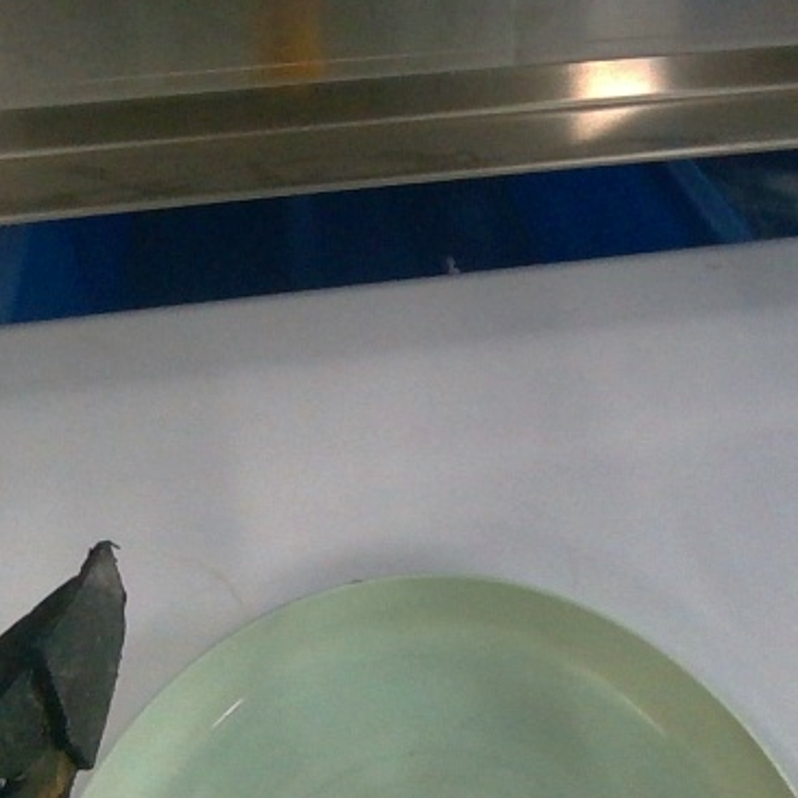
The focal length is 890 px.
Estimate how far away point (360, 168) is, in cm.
22.5
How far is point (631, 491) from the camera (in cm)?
26.5
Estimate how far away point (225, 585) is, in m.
0.243
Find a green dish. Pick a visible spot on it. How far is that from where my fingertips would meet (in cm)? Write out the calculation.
Where the fingertips would meet: at (475, 613), depth ≈ 10.0 cm
Green dish: at (387, 720), depth ≈ 22.1 cm
Forward = object depth - fingertip depth = 22.1 - 10.0 = 12.1 cm
Right of the fingertips ≈ -1.2 cm
Down from the fingertips ≈ 5.4 cm
Total distance = sqrt(forward^2 + right^2 + down^2) = sqrt(12.1^2 + (-1.2)^2 + 5.4^2) = 13.3 cm
